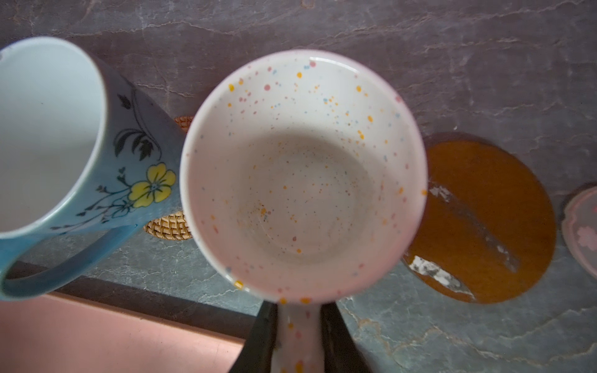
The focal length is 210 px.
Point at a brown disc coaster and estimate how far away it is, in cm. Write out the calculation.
Pixel: (485, 219)
Edges: (468, 302), (501, 149)
Apparent size = sqrt((501 - 468)^2 + (302 - 149)^2) = 157 px
Physical size ≈ 10.6 cm
Depth = focal length * physical size / apparent size = 210 * 10.6 / 157 = 14.2 cm
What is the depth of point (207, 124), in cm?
7.9
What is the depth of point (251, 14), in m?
0.216
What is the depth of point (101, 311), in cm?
17.9
